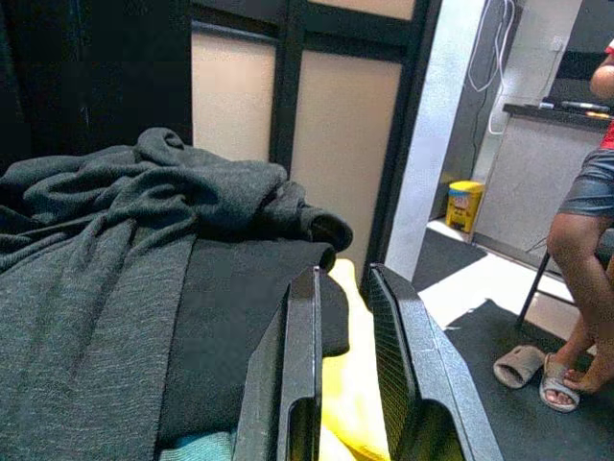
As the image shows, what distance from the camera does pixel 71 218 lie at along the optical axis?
237 mm

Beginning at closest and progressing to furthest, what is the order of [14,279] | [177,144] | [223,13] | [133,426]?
[133,426] → [14,279] → [177,144] → [223,13]

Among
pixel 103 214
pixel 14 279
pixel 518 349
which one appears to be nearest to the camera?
pixel 14 279

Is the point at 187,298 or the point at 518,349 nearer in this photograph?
the point at 187,298

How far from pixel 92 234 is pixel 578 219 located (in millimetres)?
1214

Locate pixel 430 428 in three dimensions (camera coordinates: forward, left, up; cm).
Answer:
(6.9, -2.2, -3.6)

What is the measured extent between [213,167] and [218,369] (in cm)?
14.6

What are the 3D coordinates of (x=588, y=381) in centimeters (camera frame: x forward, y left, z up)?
(110.4, -79.4, -44.1)

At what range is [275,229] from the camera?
27.3 cm

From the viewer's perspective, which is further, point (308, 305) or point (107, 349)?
point (107, 349)

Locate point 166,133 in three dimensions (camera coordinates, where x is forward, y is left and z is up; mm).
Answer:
(295, 107, 70)

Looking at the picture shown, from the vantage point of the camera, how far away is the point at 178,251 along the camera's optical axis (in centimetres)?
22.0

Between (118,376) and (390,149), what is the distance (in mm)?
906

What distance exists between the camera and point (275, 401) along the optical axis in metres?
0.068

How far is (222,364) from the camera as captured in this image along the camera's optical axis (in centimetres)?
16.2

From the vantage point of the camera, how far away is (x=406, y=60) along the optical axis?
35.83 inches

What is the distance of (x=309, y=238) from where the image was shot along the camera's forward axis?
10.96 inches

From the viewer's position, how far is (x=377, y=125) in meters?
0.933

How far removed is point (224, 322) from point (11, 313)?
0.084 m

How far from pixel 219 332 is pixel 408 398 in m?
0.123

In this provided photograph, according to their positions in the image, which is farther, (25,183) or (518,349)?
(518,349)

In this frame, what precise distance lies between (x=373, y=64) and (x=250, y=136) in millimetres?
332

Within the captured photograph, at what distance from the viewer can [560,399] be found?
3.551ft
